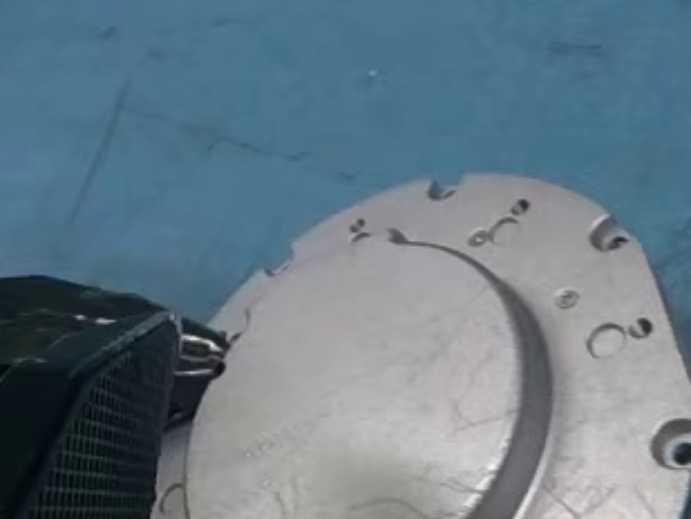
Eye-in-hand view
What depth does the camera see point (625, 162) at? About 19.1 cm.
How far do you reckon point (278, 45) is from point (347, 52)? About 2.9 cm.
Work out how far point (508, 381) is from the camera's viewpoint. About 11.6 cm.
distance camera point (278, 45) About 27.8 cm.
Work out how far point (347, 52) is from the camera's viewpoint. About 26.0 cm.
What's the range from the camera to point (45, 206)? About 28.5 cm.
